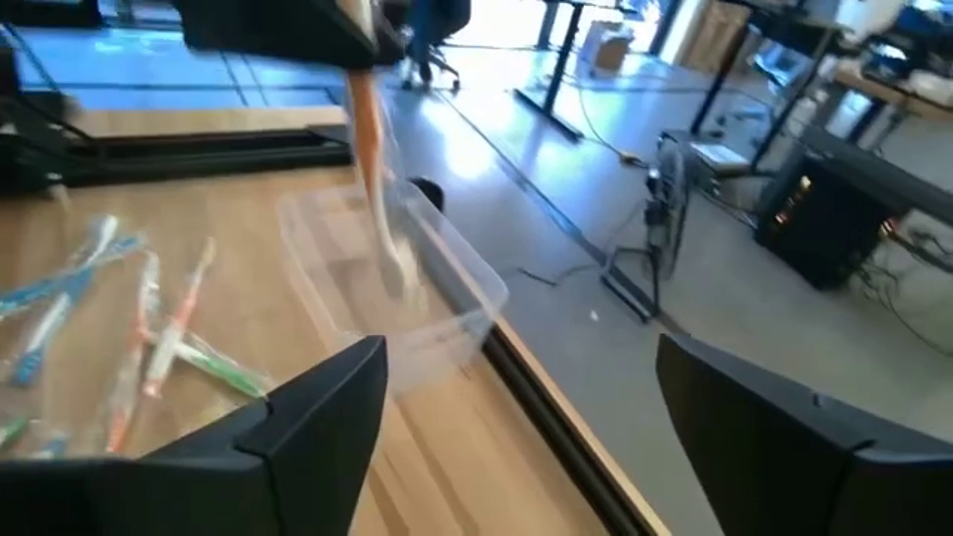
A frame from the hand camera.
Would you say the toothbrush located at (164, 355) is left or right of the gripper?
left

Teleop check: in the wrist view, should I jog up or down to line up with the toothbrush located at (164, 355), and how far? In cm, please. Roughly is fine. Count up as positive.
-14

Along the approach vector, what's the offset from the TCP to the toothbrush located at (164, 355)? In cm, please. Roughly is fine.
22

